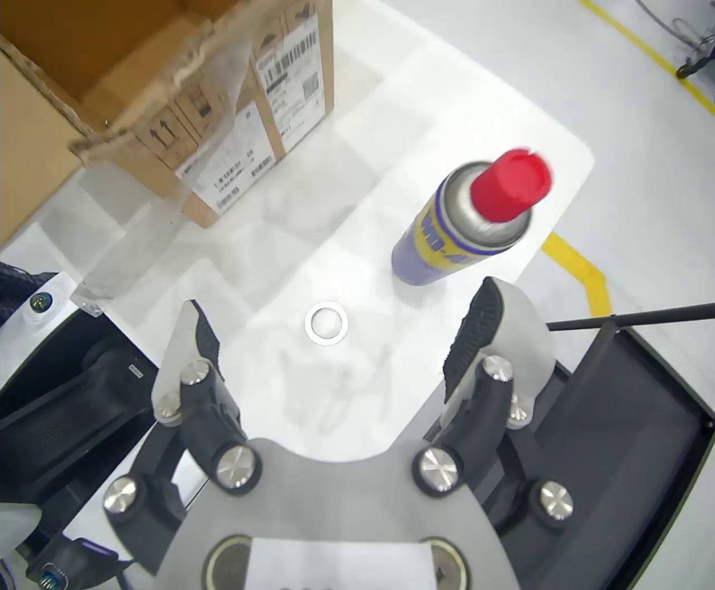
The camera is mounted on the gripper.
Please report the distance between the lens and the spot at pixel 384,346. [cm]
30.8 cm
Guess how far the spot at pixel 396,250 is from the lens. [cm]
29.3 cm
Does the spot at pixel 119,485 sit beyond the 2.9 cm mark from the camera? Write 1 for yes and 0 for no.
1
What's the depth to the spot at pixel 53,213? [cm]
32.5 cm
Measure how far the spot at pixel 333,282 and the spot at pixel 544,306 are from each other. [cm]
95.9 cm
The spot at pixel 380,436 and the spot at pixel 544,306: which is further from the camera?
the spot at pixel 544,306
Checking: how far is the spot at pixel 333,282 from my camera right now? [cm]
31.9 cm
